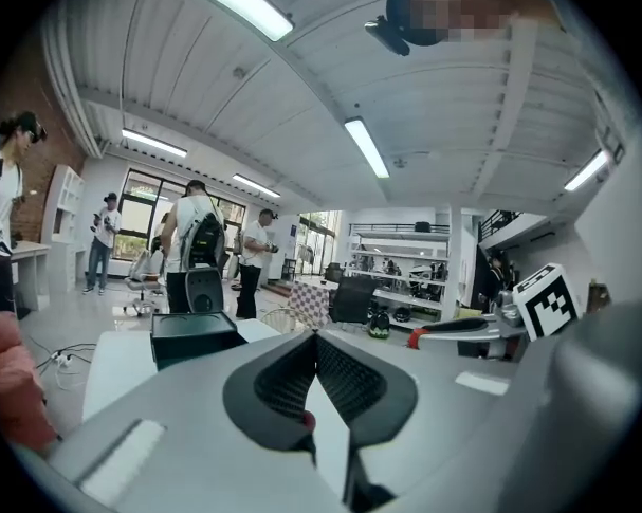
Which one is more distant from the lens: pixel x=278, y=203 or pixel x=199, y=135?

Pixel x=278, y=203.

What's the camera depth reading for pixel x=424, y=237?

2.79 m.

In terms of distance from the camera, does pixel x=301, y=290 exceed pixel x=280, y=269?

No.

What's the z-distance of pixel x=207, y=167 from the camera?

3.06 m.

